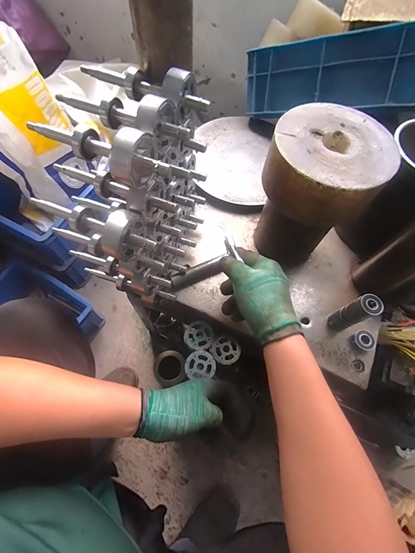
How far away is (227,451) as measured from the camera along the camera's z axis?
0.741 metres

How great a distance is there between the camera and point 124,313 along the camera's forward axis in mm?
889

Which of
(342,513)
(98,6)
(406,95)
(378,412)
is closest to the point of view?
(342,513)

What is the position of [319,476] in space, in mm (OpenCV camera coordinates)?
(101, 181, 237)

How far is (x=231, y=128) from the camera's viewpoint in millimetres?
607

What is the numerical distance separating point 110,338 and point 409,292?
79.6 cm

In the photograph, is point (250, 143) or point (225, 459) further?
point (225, 459)

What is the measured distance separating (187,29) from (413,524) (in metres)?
0.968

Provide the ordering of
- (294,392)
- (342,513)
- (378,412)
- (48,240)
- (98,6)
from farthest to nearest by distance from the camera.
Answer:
(98,6) > (48,240) > (378,412) > (294,392) > (342,513)

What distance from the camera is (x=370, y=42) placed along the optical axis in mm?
447

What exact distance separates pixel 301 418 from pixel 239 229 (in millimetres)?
346

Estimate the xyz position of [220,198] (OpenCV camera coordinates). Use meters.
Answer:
(0.025, -0.157, 0.525)

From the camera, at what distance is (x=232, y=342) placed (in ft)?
1.541

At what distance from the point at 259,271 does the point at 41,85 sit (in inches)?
25.08

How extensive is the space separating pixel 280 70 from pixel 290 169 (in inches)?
14.83

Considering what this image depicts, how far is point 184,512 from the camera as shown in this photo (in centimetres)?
68.6

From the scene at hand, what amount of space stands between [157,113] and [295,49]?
427 millimetres

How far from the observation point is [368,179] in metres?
0.288

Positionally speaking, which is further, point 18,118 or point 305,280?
point 18,118

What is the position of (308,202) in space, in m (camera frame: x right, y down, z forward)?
(0.121, -0.089, 0.313)

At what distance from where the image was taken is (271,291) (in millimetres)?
318

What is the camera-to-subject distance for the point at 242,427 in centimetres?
76.2

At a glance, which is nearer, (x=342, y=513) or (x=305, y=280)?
(x=342, y=513)
